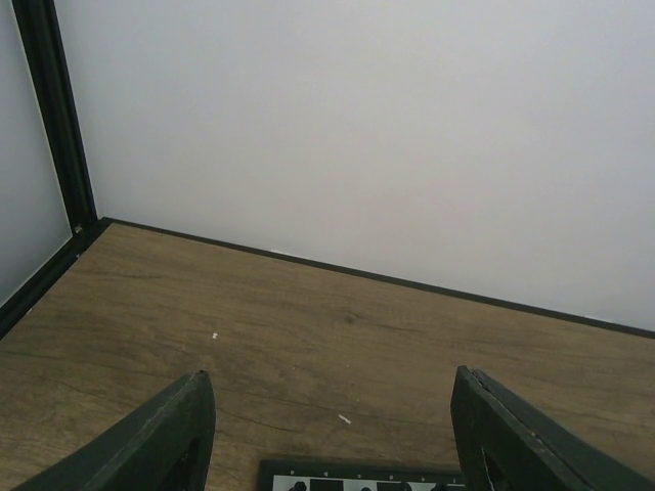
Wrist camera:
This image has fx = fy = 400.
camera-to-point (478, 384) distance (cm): 8
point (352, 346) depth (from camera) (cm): 51
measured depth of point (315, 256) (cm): 65
